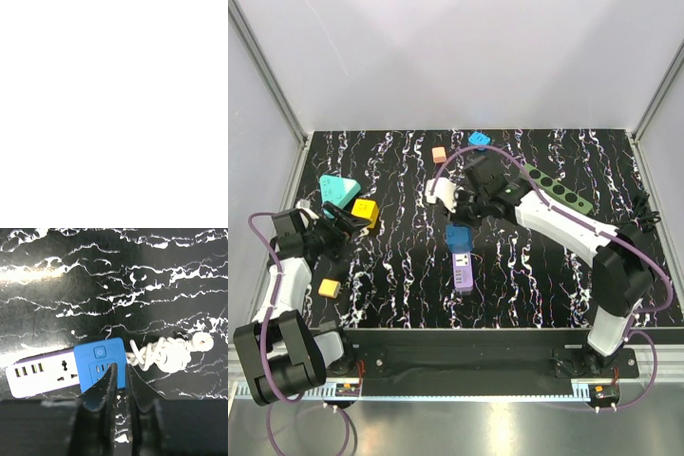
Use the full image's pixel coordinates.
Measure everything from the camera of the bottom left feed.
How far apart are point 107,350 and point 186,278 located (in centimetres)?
21.7

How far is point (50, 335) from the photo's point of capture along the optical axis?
29.4 centimetres

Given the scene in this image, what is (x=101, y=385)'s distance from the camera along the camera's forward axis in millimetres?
100

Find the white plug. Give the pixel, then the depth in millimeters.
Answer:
[202, 341], 299 millimeters

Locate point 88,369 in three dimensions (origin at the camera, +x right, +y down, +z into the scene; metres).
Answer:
(-0.029, 0.032, 0.217)

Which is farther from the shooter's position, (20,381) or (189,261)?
(189,261)

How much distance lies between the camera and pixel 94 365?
8.56 inches

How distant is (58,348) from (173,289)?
0.22m

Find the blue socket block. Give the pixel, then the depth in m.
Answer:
(99,359), 0.218 m

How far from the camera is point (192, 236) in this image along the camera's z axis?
325mm

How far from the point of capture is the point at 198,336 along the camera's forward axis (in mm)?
306

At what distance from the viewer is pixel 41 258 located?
0.28 m

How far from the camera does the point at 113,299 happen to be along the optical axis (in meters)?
0.31

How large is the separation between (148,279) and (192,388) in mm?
223

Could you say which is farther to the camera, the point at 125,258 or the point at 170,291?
the point at 170,291

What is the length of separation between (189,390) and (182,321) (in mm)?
135

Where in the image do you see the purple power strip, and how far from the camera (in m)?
(40, 375), 0.267 m

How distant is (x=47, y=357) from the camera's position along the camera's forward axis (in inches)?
10.52

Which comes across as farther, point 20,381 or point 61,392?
point 61,392

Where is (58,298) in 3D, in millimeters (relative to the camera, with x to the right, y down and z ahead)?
(-85, -68, 291)
